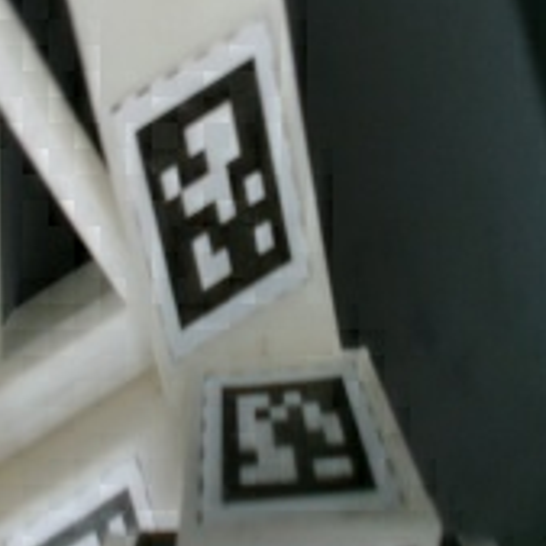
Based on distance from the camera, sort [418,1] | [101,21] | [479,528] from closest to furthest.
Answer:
[101,21], [418,1], [479,528]

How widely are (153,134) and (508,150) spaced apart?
6.09 inches

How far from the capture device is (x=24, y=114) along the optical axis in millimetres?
86

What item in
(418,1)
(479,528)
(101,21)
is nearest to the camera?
(101,21)

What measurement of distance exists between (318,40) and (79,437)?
4.69 inches

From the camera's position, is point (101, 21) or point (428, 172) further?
point (428, 172)

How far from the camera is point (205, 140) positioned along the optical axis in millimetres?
82

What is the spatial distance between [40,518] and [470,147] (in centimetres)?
16.1

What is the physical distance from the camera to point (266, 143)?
83mm

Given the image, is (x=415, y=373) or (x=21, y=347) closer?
(x=21, y=347)

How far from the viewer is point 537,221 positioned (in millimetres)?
199

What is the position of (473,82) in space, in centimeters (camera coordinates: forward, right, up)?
(18.8, 7.2, 3.9)

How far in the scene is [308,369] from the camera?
0.087 meters

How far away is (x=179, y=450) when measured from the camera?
0.294ft

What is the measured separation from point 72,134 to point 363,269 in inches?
5.01

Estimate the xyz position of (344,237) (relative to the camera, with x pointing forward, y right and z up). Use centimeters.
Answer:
(19.2, 2.7, 0.7)

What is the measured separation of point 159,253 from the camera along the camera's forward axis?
8.4 cm

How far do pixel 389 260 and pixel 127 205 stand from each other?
131mm

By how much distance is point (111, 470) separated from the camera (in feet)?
0.291

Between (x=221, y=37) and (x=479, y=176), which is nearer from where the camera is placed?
(x=221, y=37)

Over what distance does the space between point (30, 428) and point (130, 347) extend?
21mm

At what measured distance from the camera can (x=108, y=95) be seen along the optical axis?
81mm

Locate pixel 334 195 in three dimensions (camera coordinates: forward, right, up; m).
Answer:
(0.189, 0.023, 0.016)
